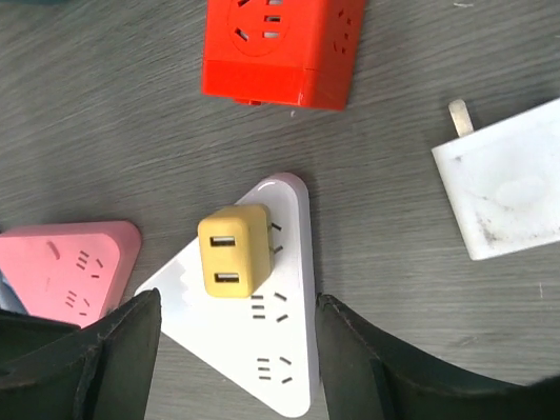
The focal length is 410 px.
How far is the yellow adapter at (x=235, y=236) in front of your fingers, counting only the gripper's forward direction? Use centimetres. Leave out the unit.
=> 4.6
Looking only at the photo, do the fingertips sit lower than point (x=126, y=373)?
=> No
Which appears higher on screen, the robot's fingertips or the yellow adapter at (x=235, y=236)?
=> The yellow adapter at (x=235, y=236)
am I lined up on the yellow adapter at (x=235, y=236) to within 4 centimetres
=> Yes
